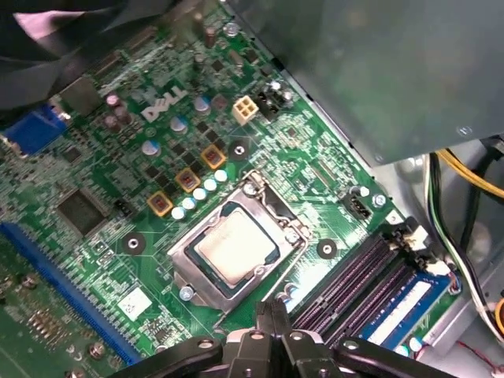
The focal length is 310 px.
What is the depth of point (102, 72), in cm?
16.5
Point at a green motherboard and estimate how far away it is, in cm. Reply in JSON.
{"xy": [98, 198], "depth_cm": 16.1}
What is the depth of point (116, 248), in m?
0.161
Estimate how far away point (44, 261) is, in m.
0.149
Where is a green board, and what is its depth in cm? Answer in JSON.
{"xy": [309, 165], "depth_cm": 18.2}
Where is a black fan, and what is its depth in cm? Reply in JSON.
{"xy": [53, 38], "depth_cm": 11.1}
